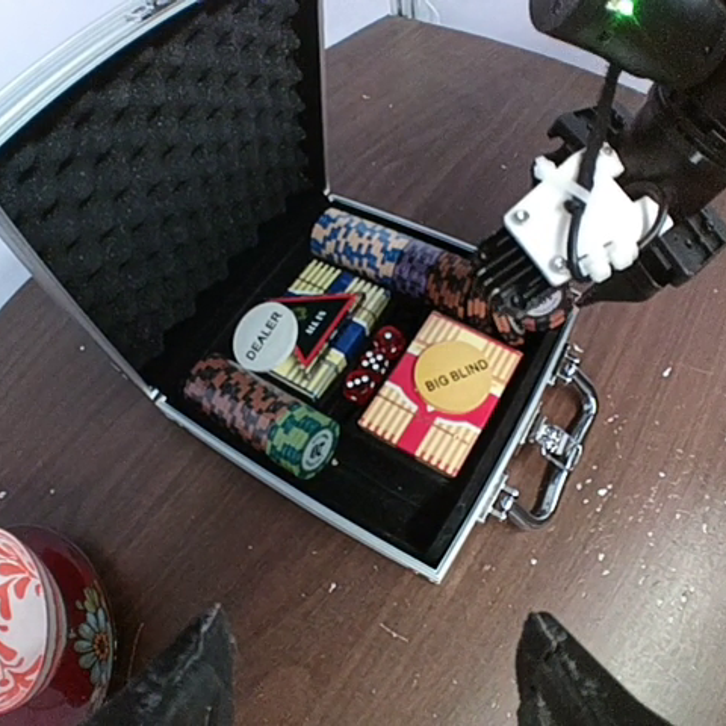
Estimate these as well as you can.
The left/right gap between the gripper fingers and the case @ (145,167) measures 11.1 centimeters left.
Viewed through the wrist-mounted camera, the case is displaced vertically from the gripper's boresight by 9.0 centimeters up.
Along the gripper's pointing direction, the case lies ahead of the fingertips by 17.6 centimeters.
